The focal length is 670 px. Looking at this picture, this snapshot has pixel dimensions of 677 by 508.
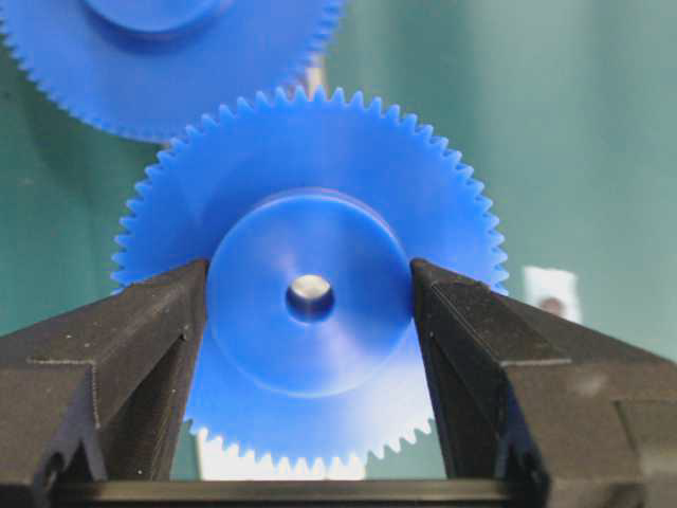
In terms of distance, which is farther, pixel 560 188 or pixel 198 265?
pixel 560 188

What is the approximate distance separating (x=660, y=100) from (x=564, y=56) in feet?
0.131

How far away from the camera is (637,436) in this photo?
0.083m

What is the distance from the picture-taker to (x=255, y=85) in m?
0.217

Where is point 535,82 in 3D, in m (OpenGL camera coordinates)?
(0.082, 0.065, -0.263)

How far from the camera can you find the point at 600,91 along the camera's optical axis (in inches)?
10.21

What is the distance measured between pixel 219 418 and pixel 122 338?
7.1cm

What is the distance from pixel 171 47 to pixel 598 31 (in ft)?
0.536

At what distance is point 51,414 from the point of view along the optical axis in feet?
0.289

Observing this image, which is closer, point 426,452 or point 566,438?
point 566,438

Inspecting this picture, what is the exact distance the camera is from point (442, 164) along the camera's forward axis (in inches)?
6.51

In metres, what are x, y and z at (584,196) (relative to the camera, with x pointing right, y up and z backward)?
(0.098, 0.020, -0.256)

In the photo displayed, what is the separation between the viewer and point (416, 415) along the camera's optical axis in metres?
0.170

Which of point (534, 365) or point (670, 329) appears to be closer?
point (534, 365)

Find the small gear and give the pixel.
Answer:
(308,307)

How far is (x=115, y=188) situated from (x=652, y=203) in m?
0.213

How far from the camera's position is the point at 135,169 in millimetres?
281

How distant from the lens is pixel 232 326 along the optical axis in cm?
16.2
